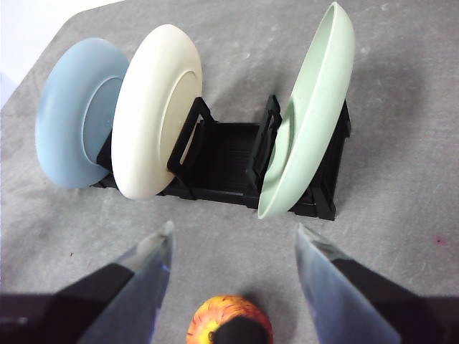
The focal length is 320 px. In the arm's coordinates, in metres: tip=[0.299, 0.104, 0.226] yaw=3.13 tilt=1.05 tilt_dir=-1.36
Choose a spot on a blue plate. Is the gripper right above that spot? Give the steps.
Blue plate: pixel (75, 114)
Where the gripper would land: (316, 331)
Gap right in the image ≈ -0.223 m
Gap up in the image ≈ 0.215 m
Image right, in the arm's axes = (cos(yaw), sin(yaw)) = (cos(3.13), sin(3.13)) = (-1.000, 0.012)
Image up, in the arm's axes = (-sin(yaw), cos(yaw)) = (-0.012, -1.000)
Move = gap right × image right + gap up × image up = -0.223 × (-1.000, 0.012) + 0.215 × (-0.012, -1.000) = (0.220, -0.218) m
Goal = tip + move = (0.299, 0.104) + (0.220, -0.218) = (0.519, -0.114) m
Distance to move = √(0.220² + (-0.218)²) = 0.310 m
Lined up (within 0.02 m)? 0.310 ≥ 0.02, so no
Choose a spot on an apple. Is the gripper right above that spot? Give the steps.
Apple: pixel (220, 308)
Where the gripper would land: (316, 331)
Gap right in the image ≈ -0.068 m
Gap up in the image ≈ 0.010 m
Image right, in the arm's axes = (cos(yaw), sin(yaw)) = (cos(3.13), sin(3.13)) = (-1.000, 0.012)
Image up, in the arm's axes = (-sin(yaw), cos(yaw)) = (-0.012, -1.000)
Move = gap right × image right + gap up × image up = -0.068 × (-1.000, 0.012) + 0.010 × (-0.012, -1.000) = (0.068, -0.011) m
Goal = tip + move = (0.299, 0.104) + (0.068, -0.011) = (0.367, 0.093) m
Distance to move = √(0.068² + (-0.011)²) = 0.069 m
Lined up (within 0.02 m)? 0.069 ≥ 0.02, so no
